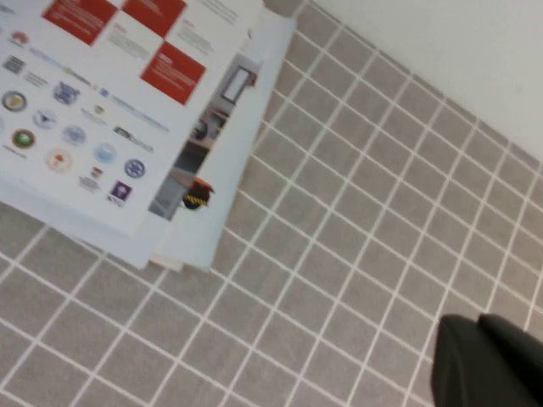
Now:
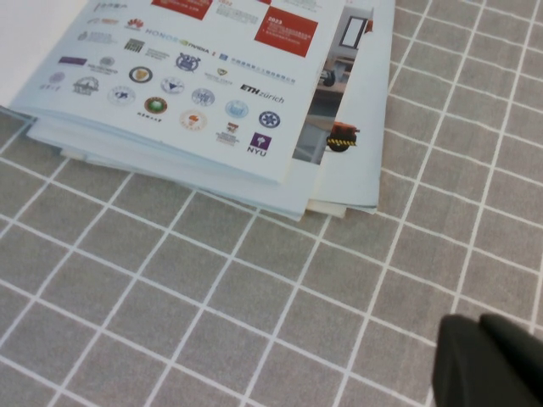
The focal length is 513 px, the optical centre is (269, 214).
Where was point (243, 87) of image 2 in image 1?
[116, 130]
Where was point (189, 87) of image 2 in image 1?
[62, 123]
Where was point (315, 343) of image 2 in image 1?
[128, 381]
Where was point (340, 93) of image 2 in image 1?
[207, 149]
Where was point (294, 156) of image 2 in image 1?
[150, 209]
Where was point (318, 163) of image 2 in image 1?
[169, 218]
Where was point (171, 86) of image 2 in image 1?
[44, 119]
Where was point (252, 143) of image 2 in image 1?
[112, 192]
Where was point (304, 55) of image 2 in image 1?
[184, 103]
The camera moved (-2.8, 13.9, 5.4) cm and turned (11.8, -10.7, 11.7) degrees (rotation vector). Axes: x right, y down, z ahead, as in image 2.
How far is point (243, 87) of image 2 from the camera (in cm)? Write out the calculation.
Match in image 1: (116, 130)
Lens distortion: small
Corrected for the turn = (116, 130) rotated by (-11.8, 10.7, -11.7) degrees = (214, 259)
Disparity in y = 259 - 87 = 172 px
Pixels from centre = 259 - 214 = 45 px
Depth = (focal length * move down - pixels from centre * move ahead) / disparity = (513 * 13.9 - 45 * 5.4) / 172 = (7130.7 - 243) / 172 = 6887.7 / 172 = 40.0 cm
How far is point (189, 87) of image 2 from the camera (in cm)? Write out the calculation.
Match in image 1: (62, 123)
Lens distortion: small
Corrected for the turn = (62, 123) rotated by (-11.8, 10.7, -11.7) degrees = (165, 263)
Disparity in y = 263 - 87 = 176 px
Pixels from centre = 263 - 214 = 49 px
Depth = (focal length * move down - pixels from centre * move ahead) / disparity = (513 * 13.9 - 49 * 5.4) / 176 = (7130.7 - 264.6) / 176 = 6866.1 / 176 = 39.0 cm
